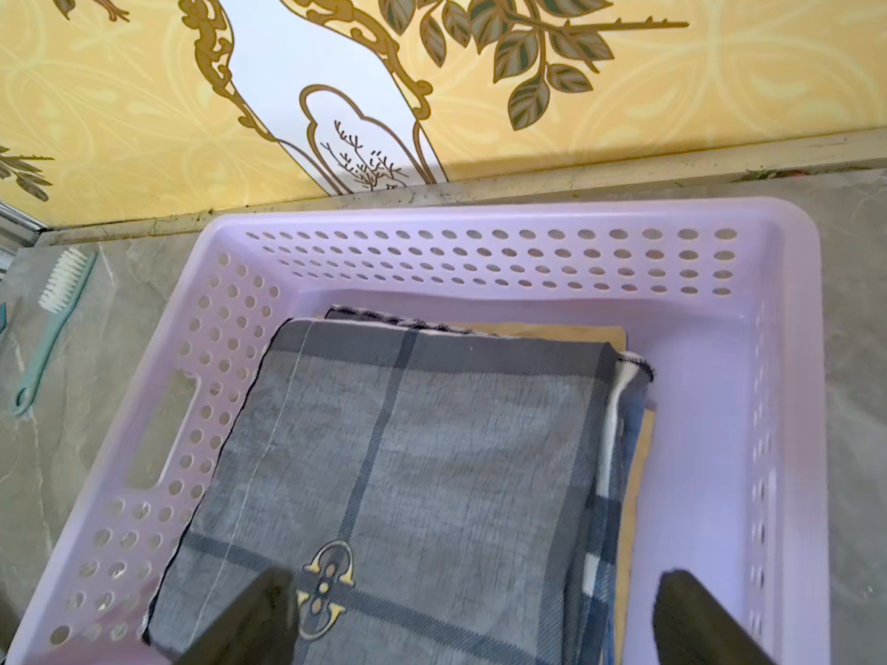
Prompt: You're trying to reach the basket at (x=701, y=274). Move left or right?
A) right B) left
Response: A

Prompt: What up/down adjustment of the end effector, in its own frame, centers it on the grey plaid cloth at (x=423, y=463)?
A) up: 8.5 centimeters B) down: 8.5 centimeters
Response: B

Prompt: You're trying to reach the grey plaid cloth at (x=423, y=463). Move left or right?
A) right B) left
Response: B

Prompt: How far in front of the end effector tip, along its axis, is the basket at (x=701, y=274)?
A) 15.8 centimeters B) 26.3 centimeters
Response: A

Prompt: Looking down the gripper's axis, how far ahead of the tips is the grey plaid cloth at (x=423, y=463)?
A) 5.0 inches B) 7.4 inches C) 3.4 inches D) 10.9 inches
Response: A

